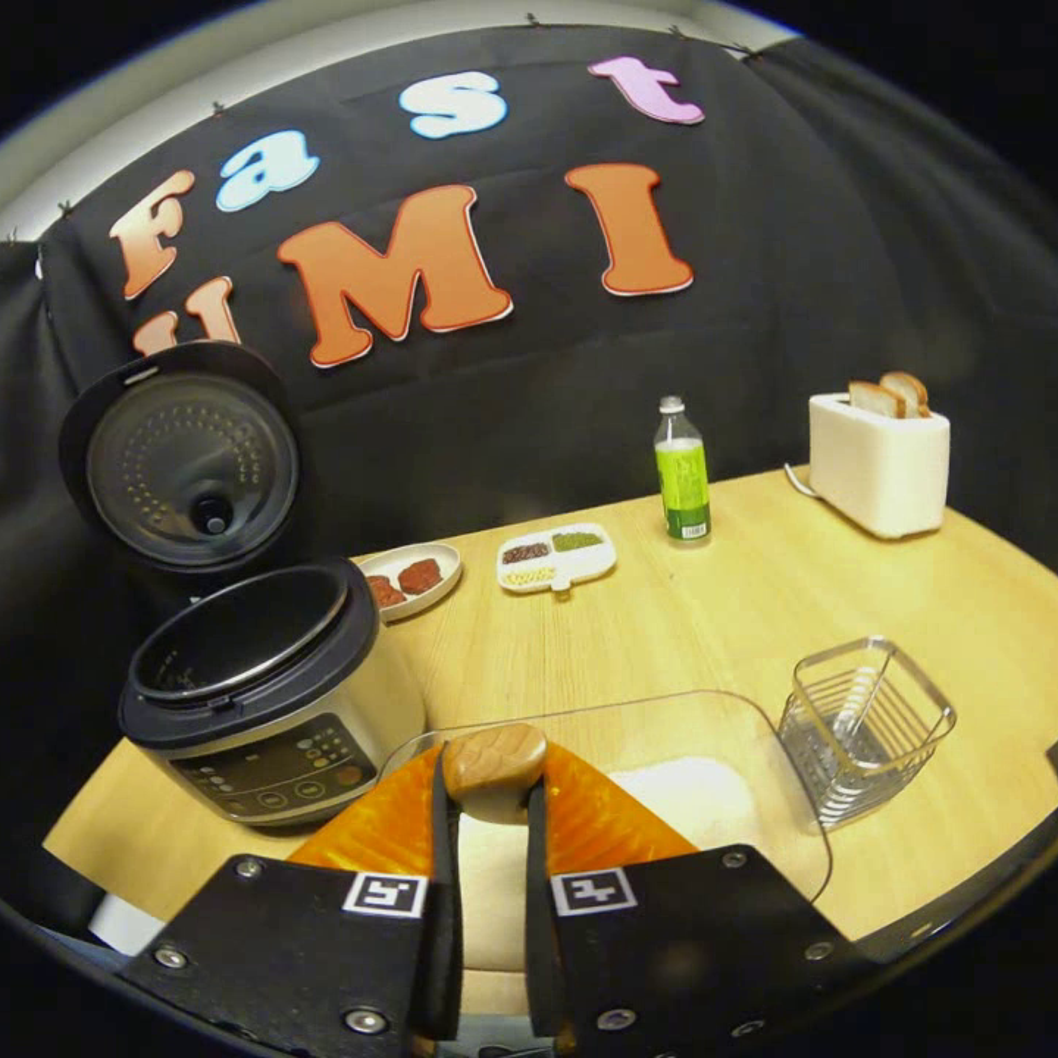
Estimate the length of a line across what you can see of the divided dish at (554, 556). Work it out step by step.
Real span ≈ 16.5 cm
Edge pixels: (495, 574), (614, 547)
Apparent span = √((614 - 495)² + (574 - 547)²) = 122 px
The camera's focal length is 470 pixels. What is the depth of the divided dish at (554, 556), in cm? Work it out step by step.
Distance from the camera = focal length × real span / apparent span = 470 × 16.5 / 122 = 63.6 cm
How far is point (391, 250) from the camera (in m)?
0.654
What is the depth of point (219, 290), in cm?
69.2
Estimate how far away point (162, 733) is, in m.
0.222
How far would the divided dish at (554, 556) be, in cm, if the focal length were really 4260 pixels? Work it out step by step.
Distance from the camera = focal length × real span / apparent span = 4260 × 16.5 / 122 = 576.1 cm
